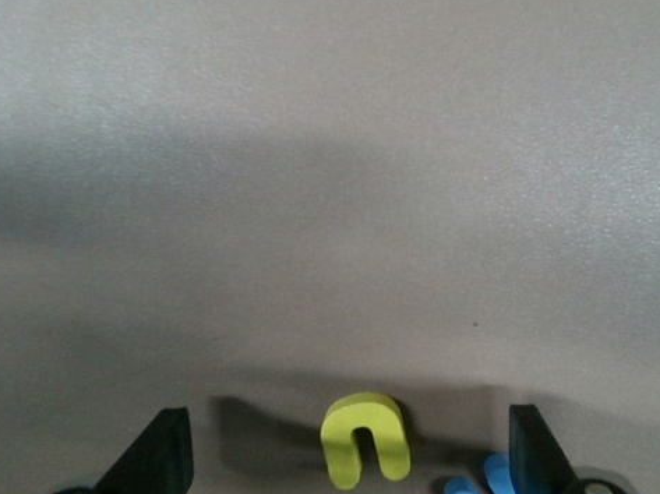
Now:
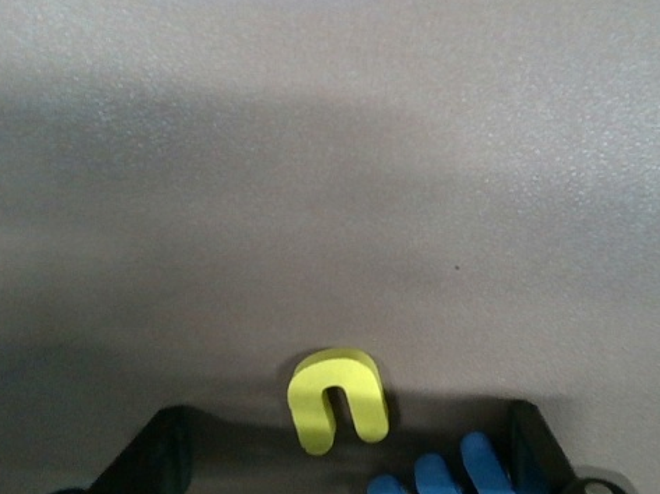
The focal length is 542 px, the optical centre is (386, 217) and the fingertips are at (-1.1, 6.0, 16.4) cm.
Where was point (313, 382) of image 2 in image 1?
[343, 423]
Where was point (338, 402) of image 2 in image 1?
[364, 440]
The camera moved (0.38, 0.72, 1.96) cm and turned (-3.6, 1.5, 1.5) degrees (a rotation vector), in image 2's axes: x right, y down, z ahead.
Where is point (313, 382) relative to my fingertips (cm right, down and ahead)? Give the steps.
In image 1: (343, 423)
Lens distortion: small
With the camera's turn undone = (343, 423) rotated by (3.6, -1.5, -1.5) degrees = (335, 387)
Disparity in x = 335 - 313 = 22 px
Pixels from centre = 335 - 386 = -51 px
Depth = (focal length · move right - pixels from centre · move ahead) / disparity = (542 · 0.38 - (-51) · 1.96) / 22 = (205.96 - (-99.96)) / 22 = 305.92 / 22 = 13.9 cm
Right of the camera = (x - centre x) · depth / focal length = (313 - 386) · 13.9 / 542 = -1.9 cm
Down from the camera = (y - centre y) · depth / focal length = (382 - 217) · 13.9 / 542 = 4.2 cm
Offset = (right, down, depth) - fingertips = (-1.9, 4.2, 13.9) - (-1.1, 6.0, 16.4) = (-0.8, -1.8, -2.5) cm
Would the fingertips close on that exact spot? no
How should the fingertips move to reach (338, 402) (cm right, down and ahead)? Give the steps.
In image 1: (364, 440)
Lens distortion: small
With the camera's turn undone = (364, 440) rotated by (3.6, -1.5, -1.5) degrees = (356, 402)
Disparity in x = 356 - 338 = 18 px
Pixels from centre = 356 - 386 = -30 px
Depth = (focal length · move right - pixels from centre · move ahead) / disparity = (542 · 0.38 - (-30) · 1.96) / 18 = (205.96 - (-58.8)) / 18 = 264.76 / 18 = 14.7 cm
Right of the camera = (x - centre x) · depth / focal length = (338 - 386) · 14.7 / 542 = -1.3 cm
Down from the camera = (y - centre y) · depth / focal length = (402 - 217) · 14.7 / 542 = 5.0 cm
Offset = (right, down, depth) - fingertips = (-1.3, 5.0, 14.7) - (-1.1, 6.0, 16.4) = (-0.2, -1.0, -1.7) cm
Would the fingertips close on that exact spot? maybe
